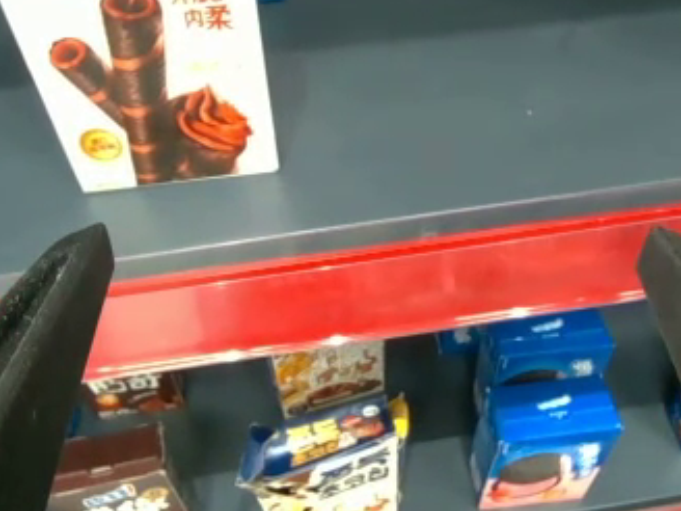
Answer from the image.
Question: I'd like the distance from the camera to the edge strip at (345, 289).
A: 13.0 cm B: 6.9 cm C: 24.7 cm D: 46.8 cm
Answer: C: 24.7 cm

Question: Distance of the surface at (131, 7) from the lens?
A: 9.9 cm B: 21.7 cm
Answer: B: 21.7 cm

Question: the camera and the surface at (441, 154) more than 60 cm apart?
A: Yes B: No
Answer: B: No

Question: What's the depth of the surface at (171, 262) in this frame?
A: 38.0 cm B: 59.7 cm C: 24.2 cm
Answer: C: 24.2 cm

Question: Find the depth of the surface at (73, 15).
A: 21.6 cm B: 42.9 cm C: 168.6 cm D: 85.0 cm
Answer: A: 21.6 cm

